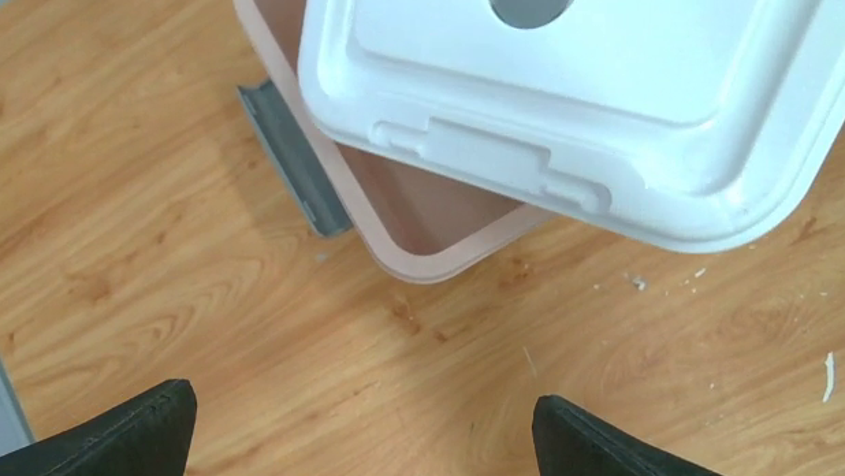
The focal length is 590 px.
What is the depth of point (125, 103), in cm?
49.3
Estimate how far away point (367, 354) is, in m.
0.447
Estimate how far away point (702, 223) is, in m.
0.209
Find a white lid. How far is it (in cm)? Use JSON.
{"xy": [644, 115], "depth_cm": 21.4}
